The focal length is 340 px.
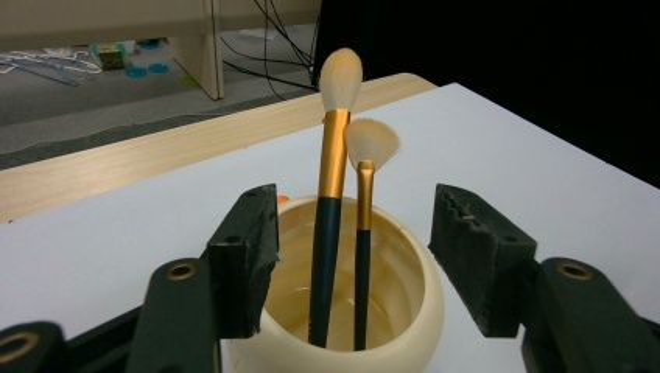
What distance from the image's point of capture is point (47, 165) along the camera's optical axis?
0.333 metres

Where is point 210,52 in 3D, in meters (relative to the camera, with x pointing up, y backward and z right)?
(0.610, -1.516, -0.537)

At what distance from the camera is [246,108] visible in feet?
5.478

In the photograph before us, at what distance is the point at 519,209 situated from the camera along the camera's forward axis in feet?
1.154

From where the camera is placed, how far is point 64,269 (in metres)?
0.235

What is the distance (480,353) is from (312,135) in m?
0.271

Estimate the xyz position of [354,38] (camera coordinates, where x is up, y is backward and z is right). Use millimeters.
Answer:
(595, -1344, 96)

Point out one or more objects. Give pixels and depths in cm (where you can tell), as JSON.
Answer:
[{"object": "tall brush", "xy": [333, 167], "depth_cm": 17.1}, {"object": "cream cup", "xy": [403, 310]}, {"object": "fan brush", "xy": [366, 182]}]

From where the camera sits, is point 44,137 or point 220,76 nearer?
point 44,137

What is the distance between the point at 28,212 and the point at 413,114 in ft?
1.425

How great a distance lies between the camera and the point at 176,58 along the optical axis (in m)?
1.891

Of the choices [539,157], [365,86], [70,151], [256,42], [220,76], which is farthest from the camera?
[256,42]

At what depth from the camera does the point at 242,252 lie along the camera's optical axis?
0.232 ft

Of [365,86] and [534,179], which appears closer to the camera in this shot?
[534,179]

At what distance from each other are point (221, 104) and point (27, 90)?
859mm

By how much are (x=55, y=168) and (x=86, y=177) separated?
3.5 centimetres

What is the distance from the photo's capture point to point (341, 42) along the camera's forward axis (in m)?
1.380

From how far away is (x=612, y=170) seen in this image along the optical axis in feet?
1.407
